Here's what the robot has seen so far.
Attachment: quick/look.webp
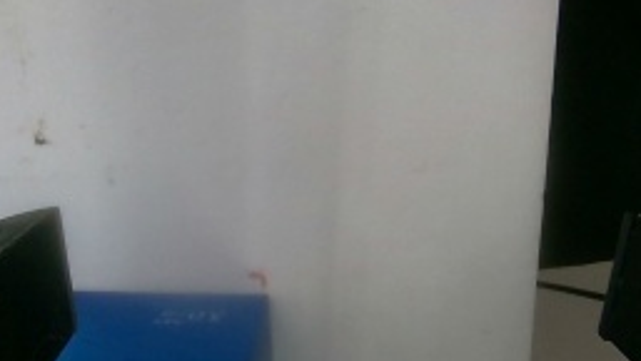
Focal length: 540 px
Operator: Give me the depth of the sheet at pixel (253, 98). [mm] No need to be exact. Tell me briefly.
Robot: It's roughly 270 mm from the lens.
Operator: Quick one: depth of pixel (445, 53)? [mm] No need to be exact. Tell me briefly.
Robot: 264 mm, roughly.
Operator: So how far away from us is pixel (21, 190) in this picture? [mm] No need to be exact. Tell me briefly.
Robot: Around 282 mm.
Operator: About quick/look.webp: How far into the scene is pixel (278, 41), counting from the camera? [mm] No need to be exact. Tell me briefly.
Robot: Estimated at 264 mm.
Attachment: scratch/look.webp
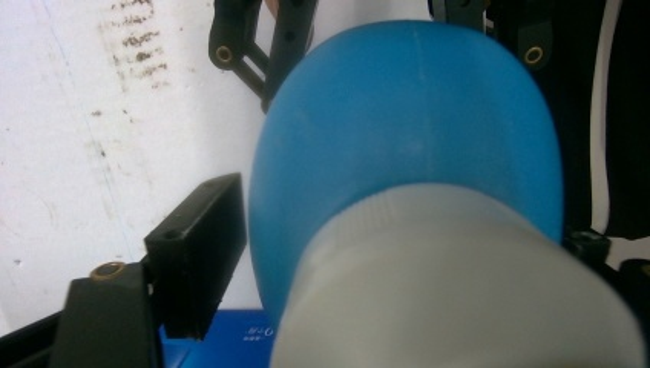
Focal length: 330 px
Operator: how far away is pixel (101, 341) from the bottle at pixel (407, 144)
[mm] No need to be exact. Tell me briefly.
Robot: approx 76 mm
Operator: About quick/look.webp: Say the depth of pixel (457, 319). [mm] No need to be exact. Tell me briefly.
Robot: The depth is 291 mm.
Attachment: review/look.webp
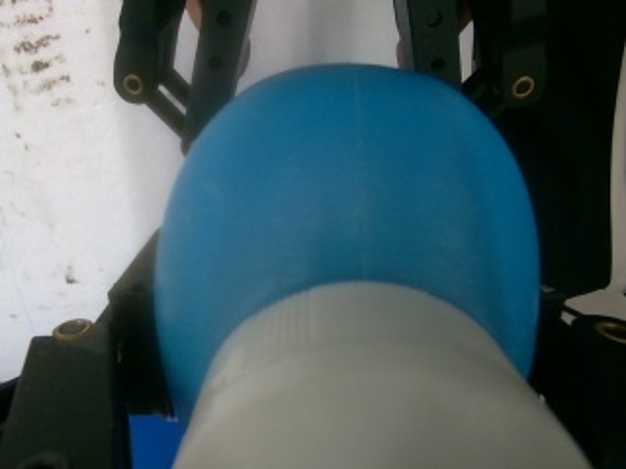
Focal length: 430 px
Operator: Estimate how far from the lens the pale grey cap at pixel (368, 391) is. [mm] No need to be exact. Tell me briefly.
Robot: Approximately 54 mm.
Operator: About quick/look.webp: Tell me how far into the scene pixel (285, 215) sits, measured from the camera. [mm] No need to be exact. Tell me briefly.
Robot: Maybe 282 mm.
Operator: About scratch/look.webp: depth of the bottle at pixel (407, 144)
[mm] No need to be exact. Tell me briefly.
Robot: Its depth is about 81 mm.
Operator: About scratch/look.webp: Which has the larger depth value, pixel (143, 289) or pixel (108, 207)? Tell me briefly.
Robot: That's pixel (108, 207).
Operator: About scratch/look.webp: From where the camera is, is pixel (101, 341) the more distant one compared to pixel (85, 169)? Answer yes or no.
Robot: no
